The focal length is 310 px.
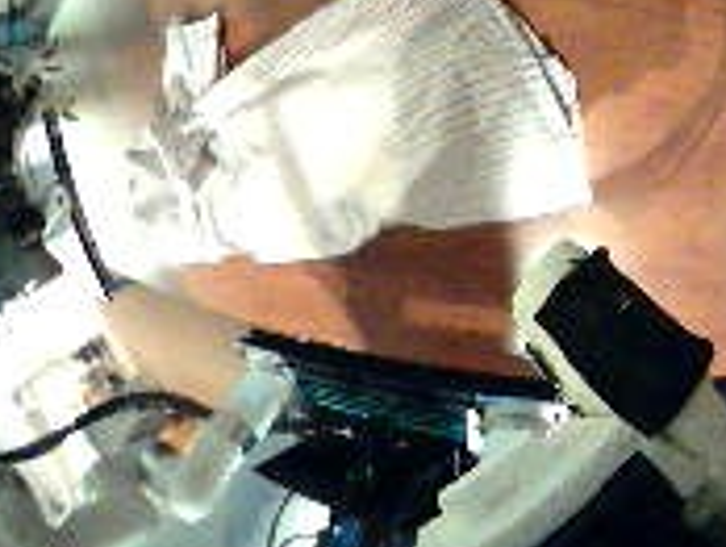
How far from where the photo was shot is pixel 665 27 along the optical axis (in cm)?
9.3

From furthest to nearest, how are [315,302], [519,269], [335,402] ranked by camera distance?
[335,402]
[315,302]
[519,269]

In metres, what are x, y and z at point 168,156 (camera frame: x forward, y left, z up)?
(0.246, 0.176, 0.095)

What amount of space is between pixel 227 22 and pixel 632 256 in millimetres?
403

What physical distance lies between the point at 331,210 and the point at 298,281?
0.438 ft

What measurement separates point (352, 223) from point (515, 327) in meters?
0.170

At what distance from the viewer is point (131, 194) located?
0.991 feet

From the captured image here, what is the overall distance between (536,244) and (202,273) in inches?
17.77

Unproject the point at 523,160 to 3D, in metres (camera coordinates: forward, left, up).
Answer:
(0.153, -0.090, 0.061)

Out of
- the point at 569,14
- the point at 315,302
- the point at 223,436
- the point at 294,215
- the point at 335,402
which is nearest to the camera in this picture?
the point at 569,14

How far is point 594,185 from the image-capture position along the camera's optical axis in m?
0.171

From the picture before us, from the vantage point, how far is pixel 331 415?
636 millimetres

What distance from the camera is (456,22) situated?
130 mm

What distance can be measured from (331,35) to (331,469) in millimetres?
695

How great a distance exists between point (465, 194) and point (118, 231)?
2.349 ft

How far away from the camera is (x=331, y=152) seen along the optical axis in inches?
8.54

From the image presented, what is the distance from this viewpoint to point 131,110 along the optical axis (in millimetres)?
364

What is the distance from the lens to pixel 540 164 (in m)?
0.150

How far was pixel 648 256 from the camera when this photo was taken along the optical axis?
17.6 centimetres

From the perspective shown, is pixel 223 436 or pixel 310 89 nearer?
pixel 310 89

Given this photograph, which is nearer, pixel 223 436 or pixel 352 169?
pixel 352 169

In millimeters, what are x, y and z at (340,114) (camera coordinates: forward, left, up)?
(196, 18, 107)

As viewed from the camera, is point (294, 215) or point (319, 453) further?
point (319, 453)
